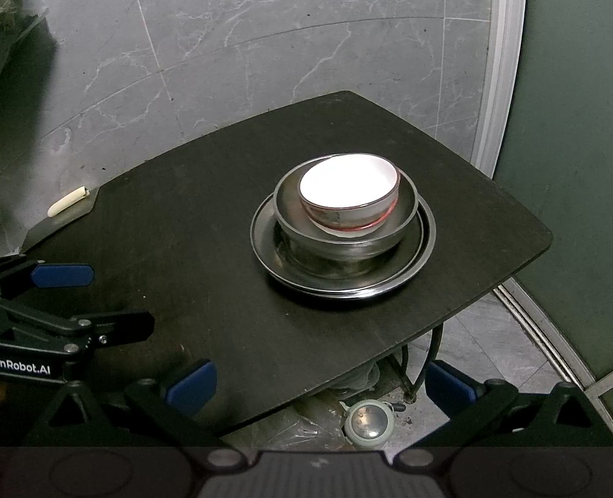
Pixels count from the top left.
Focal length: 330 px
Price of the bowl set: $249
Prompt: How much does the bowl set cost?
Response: $249

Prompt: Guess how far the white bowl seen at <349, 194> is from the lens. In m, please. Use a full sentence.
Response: The white bowl seen at <349, 194> sits 0.267 m from the camera.

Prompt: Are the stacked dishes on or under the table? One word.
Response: On

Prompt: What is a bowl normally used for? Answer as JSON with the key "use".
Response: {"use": "holding food"}

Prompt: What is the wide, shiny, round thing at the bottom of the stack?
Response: A metal plate

